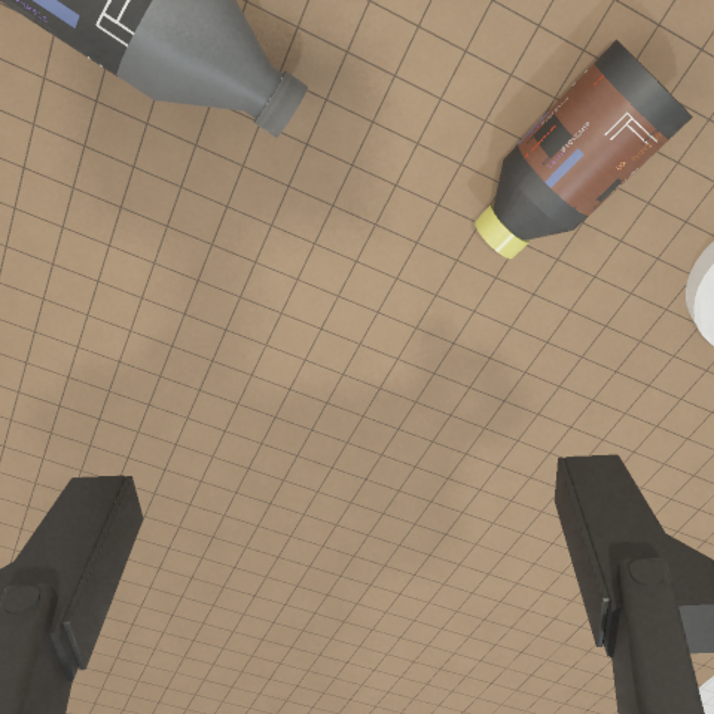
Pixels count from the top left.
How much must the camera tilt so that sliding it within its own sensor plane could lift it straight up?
54°
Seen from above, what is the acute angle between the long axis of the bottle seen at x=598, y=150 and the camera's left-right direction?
52°
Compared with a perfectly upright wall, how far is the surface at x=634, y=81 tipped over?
54°
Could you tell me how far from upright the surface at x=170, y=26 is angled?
70°
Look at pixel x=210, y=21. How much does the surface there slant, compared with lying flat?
50°
